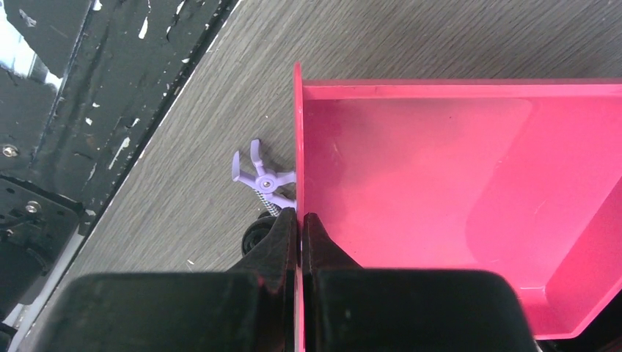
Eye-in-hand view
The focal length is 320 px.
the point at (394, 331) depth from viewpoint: 0.030 m
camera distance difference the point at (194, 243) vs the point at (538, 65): 0.112 m
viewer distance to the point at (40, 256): 0.313 m
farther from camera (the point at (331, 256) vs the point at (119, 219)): the point at (119, 219)
